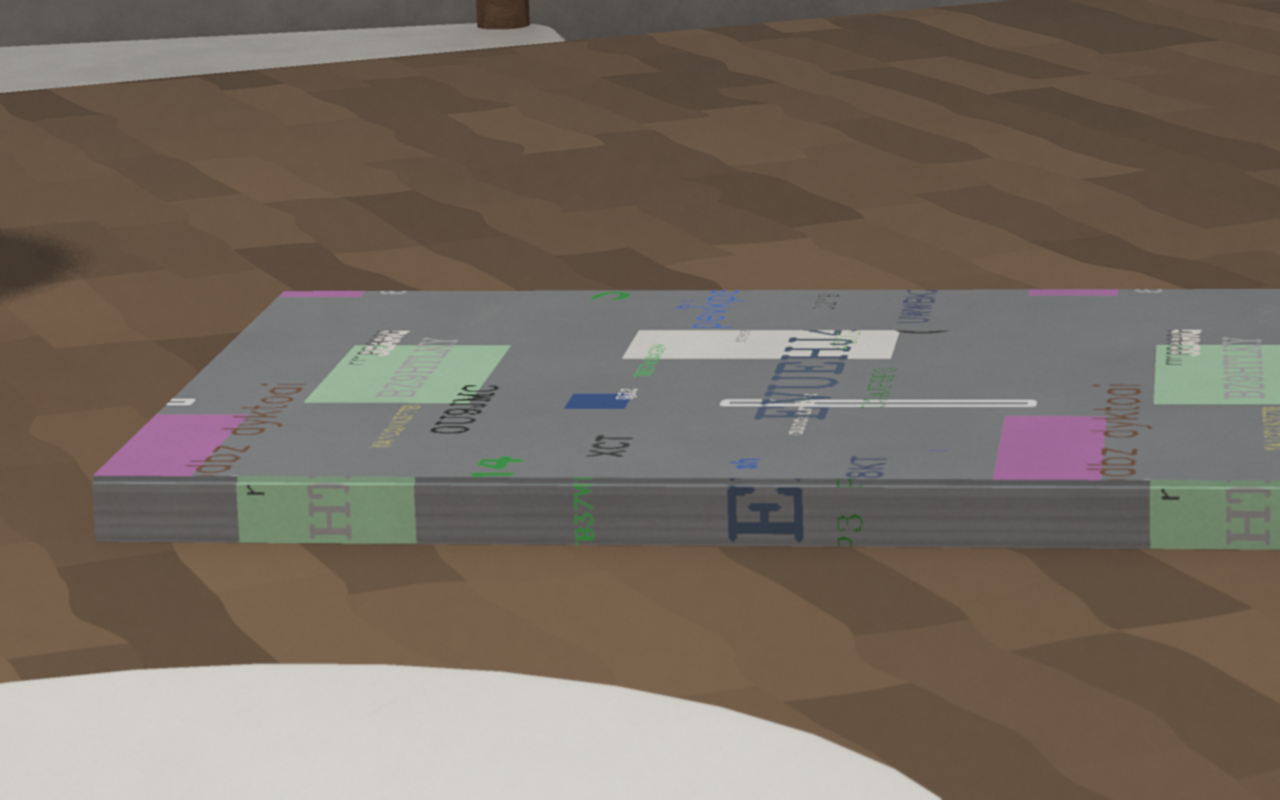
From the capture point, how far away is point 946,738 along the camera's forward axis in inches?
19.65

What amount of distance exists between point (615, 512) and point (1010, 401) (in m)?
0.074

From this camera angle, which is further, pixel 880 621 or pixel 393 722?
pixel 880 621

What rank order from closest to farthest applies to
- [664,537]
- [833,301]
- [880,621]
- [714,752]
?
[714,752] < [880,621] < [664,537] < [833,301]

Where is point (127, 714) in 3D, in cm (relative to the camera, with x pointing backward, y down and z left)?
(-47.2, 3.7, 6.1)

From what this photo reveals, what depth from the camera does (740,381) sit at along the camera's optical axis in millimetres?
645

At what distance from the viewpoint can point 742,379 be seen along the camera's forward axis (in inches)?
25.44

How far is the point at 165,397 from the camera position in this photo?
27.17 inches

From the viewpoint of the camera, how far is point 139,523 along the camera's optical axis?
599 millimetres

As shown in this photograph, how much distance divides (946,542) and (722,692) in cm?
7.4

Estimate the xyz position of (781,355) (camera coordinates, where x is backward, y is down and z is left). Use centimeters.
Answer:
(-66.2, -0.7, -2.3)

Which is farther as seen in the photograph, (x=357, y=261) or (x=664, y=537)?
(x=357, y=261)

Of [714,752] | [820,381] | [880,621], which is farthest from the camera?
[820,381]

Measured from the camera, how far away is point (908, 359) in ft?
2.153

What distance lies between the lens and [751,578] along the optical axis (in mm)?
571

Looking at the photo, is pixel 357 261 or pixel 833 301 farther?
pixel 357 261

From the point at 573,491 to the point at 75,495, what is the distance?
0.088 metres

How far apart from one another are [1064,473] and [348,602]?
0.349 feet

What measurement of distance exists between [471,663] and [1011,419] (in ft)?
0.384

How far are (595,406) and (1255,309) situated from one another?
0.125 m

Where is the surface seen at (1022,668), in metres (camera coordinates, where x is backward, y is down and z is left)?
(-0.526, 0.035, -0.050)

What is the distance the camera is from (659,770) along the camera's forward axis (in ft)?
1.474

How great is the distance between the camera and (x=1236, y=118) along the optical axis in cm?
92.6
